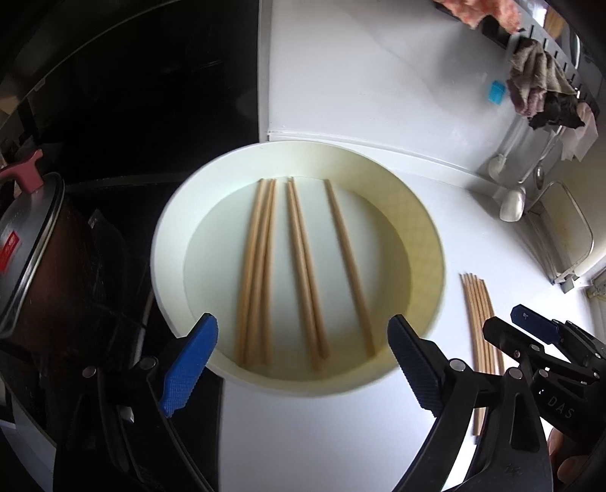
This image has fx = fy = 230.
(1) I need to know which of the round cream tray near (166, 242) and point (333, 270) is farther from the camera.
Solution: Point (333, 270) is the more distant one.
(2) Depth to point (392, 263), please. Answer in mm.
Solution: The depth is 259 millimeters.
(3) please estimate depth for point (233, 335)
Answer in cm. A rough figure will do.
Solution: Looks like 20 centimeters.
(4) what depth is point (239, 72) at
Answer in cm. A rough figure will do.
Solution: The camera is 21 centimeters from point (239, 72).
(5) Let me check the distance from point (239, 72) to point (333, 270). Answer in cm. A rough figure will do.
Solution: I get 26 centimeters.
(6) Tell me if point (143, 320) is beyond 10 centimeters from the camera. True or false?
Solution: true
